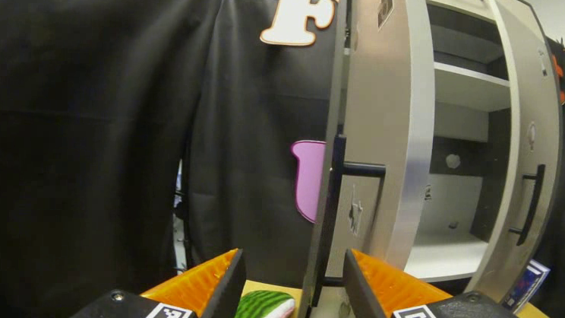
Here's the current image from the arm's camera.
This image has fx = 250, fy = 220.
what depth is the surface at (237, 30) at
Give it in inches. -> 27.0
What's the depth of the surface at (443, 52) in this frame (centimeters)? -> 53.7
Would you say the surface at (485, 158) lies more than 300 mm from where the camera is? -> yes
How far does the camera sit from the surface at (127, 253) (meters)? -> 0.452
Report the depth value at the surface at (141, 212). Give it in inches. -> 19.9
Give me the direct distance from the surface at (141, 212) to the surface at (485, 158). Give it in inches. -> 37.7
